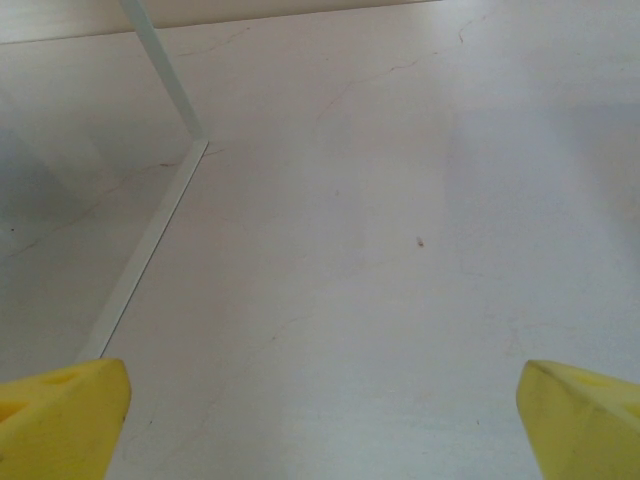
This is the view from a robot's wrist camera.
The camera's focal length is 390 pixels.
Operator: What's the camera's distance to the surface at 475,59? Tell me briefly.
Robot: About 29.7 cm.
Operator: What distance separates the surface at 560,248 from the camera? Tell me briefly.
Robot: The camera is 18.5 cm from the surface at 560,248.
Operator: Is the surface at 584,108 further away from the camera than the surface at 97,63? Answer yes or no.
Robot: No
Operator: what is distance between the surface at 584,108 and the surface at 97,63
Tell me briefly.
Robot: 44.3 cm
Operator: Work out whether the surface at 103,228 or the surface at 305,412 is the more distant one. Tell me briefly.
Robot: That's the surface at 103,228.
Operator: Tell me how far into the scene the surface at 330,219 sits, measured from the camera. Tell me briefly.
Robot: It's about 22.0 cm away.
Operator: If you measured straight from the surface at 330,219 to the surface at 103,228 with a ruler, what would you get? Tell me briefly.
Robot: roughly 14.6 cm
